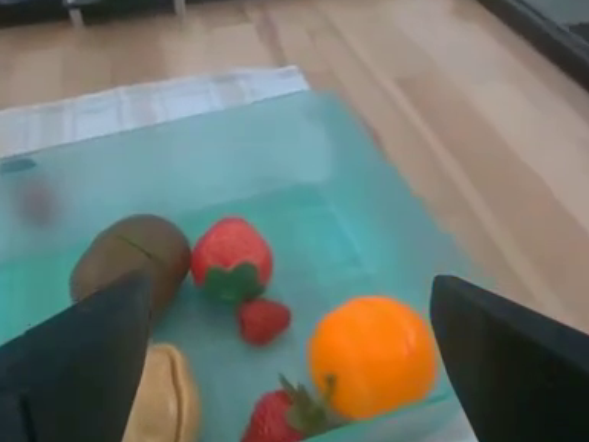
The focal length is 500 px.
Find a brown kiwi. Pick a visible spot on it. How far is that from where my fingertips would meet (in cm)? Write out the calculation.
Where the fingertips would meet: at (296, 305), depth ≈ 10.9 cm
Brown kiwi: at (144, 243), depth ≈ 24.7 cm
Forward = object depth - fingertip depth = 24.7 - 10.9 = 13.8 cm
Right of the fingertips ≈ -6.2 cm
Down from the fingertips ≈ -0.7 cm
Straight-line distance = sqrt(forward^2 + right^2 + down^2) = sqrt(13.8^2 + (-6.2)^2 + (-0.7)^2) = 15.1 cm
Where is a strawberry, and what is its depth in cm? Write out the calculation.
Pixel: (262, 314)
Edges: (239, 321), (289, 321)
Size in pixels = 289 - 239 = 50 px
Physical size ≈ 2.6 cm
Depth = focal length * physical size / size in pixels = 500 * 2.6 / 50 = 26.0 cm
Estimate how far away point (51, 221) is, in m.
0.306
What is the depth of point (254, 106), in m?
0.295
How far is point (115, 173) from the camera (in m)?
0.297
